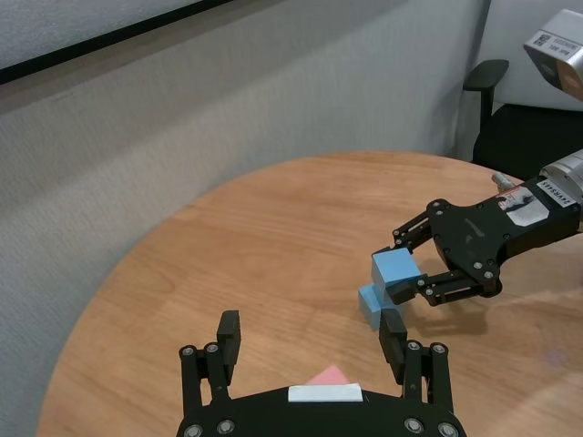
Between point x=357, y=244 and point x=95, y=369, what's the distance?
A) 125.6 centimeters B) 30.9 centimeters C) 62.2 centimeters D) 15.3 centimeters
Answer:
B
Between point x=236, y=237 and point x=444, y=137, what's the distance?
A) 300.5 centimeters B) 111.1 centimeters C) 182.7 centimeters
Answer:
B
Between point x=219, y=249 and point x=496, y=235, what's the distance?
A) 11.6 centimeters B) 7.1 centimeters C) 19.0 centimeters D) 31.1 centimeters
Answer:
D
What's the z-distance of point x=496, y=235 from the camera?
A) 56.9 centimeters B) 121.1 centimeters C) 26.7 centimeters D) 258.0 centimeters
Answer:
C
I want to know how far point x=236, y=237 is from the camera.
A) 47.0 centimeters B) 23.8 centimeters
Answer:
A
